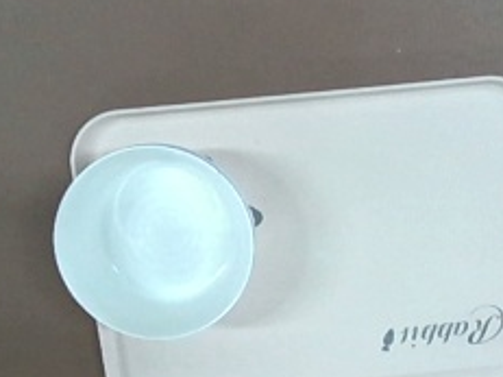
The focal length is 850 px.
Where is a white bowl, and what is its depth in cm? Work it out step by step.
Position in the image: (153, 227)
Edges: (55, 241), (253, 241)
Span in the image = 253 - 55 = 198 px
True span ≈ 12.0 cm
Depth = focal length · true span / span in the image = 850 · 12.0 / 198 = 51.5 cm
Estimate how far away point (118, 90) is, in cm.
54.5
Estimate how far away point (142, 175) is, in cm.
53.3
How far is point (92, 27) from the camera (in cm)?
53.6
